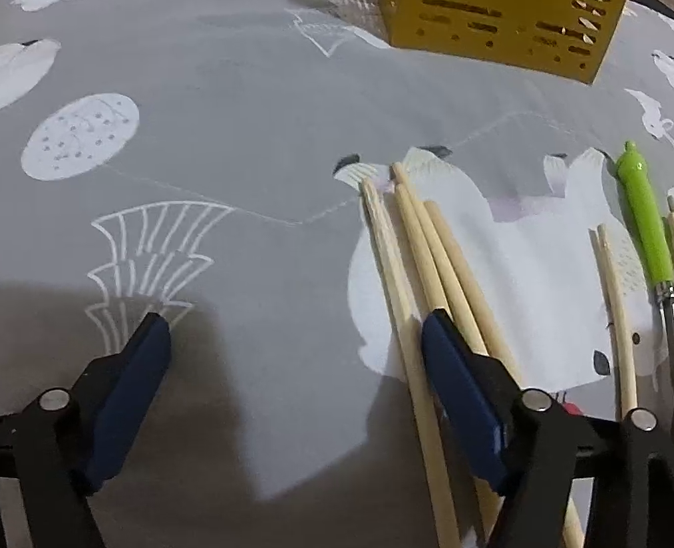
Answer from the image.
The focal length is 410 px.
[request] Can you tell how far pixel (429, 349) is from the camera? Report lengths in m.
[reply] roughly 0.116 m
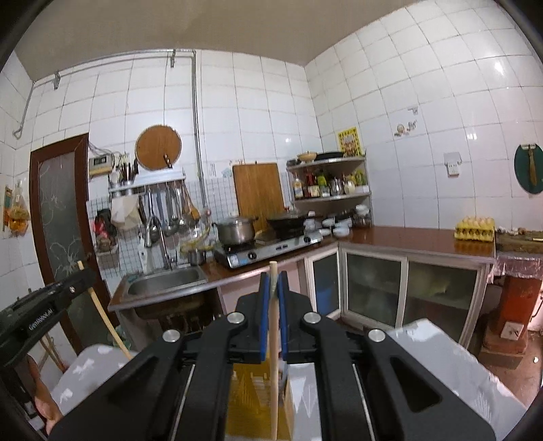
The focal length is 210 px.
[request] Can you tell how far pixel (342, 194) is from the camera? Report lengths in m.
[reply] roughly 1.753 m
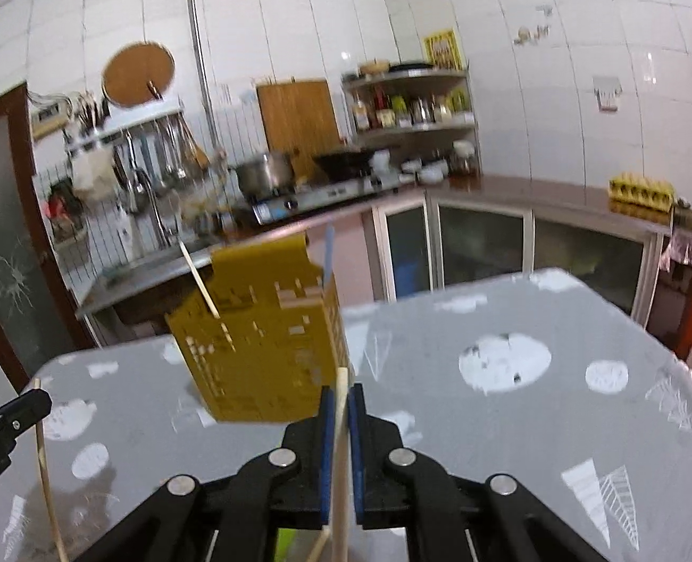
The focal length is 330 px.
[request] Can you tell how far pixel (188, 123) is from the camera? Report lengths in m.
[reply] roughly 1.333 m
